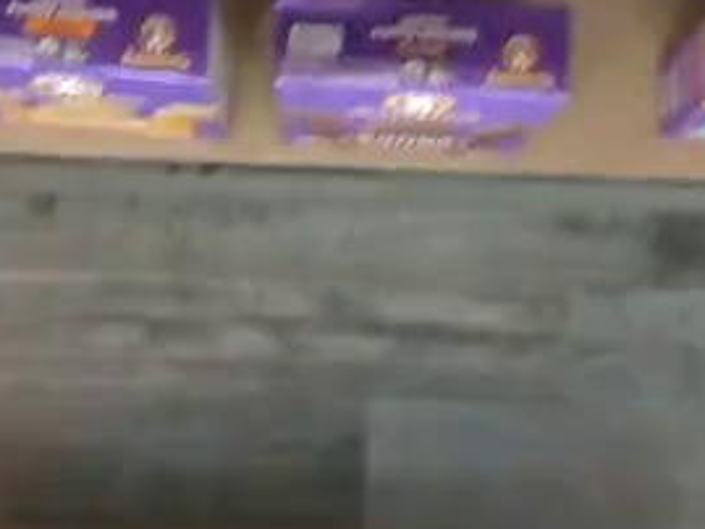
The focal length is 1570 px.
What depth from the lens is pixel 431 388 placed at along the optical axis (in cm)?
101.8

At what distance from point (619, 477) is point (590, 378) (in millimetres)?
66

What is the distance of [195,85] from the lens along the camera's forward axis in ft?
2.49

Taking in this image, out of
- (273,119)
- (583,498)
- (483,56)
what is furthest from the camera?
(583,498)

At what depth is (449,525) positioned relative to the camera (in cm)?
101.3

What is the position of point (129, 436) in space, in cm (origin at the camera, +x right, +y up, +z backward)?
(-14.3, -11.0, -101.2)

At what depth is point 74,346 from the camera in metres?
1.01

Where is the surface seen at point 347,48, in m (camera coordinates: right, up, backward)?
(-0.002, 0.103, -0.748)

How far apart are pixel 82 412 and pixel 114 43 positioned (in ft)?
1.12

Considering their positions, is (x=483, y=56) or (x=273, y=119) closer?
(x=483, y=56)

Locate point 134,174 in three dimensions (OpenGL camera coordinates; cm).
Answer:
(-14.1, 5.9, -102.0)

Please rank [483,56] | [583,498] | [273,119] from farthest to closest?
[583,498], [273,119], [483,56]

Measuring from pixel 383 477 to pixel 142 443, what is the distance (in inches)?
6.15

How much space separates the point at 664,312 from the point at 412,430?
0.18 meters

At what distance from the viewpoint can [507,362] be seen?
40.19 inches

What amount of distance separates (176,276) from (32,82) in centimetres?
26.7

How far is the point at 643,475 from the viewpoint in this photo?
3.341 ft

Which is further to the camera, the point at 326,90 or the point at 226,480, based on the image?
the point at 226,480

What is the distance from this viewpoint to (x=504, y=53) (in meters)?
0.75

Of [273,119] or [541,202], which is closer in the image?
[273,119]

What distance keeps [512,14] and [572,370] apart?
0.34 meters

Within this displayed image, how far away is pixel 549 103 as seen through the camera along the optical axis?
76.5 centimetres

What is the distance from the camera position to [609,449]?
1.02 metres
